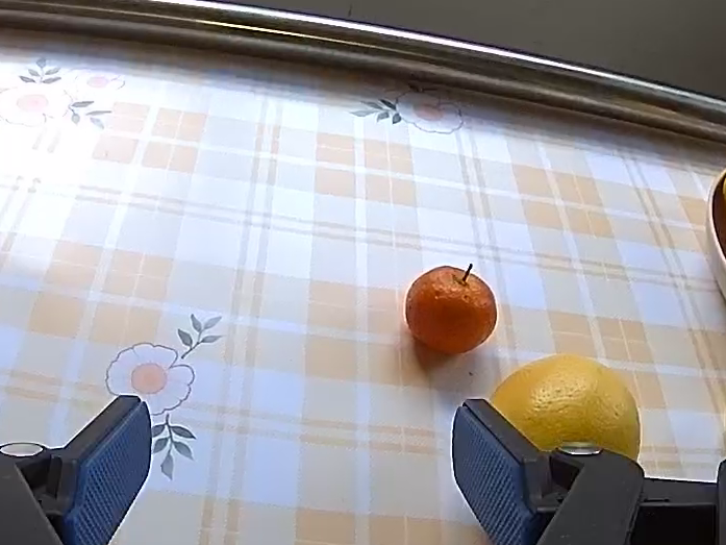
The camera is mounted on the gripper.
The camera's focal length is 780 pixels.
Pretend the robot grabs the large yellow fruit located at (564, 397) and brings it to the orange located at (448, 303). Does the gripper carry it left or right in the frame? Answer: Left.
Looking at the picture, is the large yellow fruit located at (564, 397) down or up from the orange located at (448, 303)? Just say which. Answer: Down.
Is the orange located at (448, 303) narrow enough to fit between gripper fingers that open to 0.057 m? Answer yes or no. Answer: Yes.
